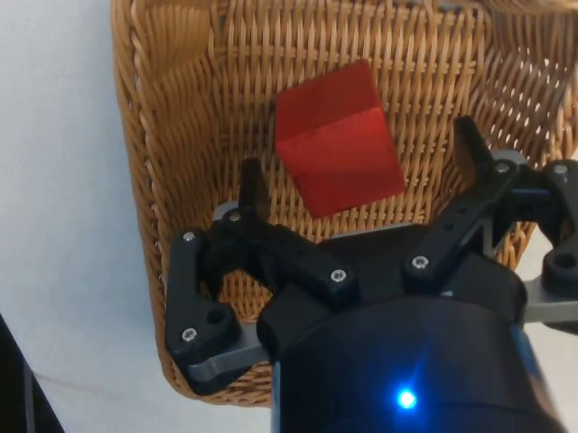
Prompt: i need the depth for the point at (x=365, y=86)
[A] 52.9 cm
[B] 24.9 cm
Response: B

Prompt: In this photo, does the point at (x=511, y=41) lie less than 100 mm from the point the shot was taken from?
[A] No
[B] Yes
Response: A

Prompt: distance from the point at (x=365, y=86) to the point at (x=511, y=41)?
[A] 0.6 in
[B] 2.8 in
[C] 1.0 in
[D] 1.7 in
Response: B

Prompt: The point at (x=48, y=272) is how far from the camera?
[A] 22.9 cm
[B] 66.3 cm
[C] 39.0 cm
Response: C

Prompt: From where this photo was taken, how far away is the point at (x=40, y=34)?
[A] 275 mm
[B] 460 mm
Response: A

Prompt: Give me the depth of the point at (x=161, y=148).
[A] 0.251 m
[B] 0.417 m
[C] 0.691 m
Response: A

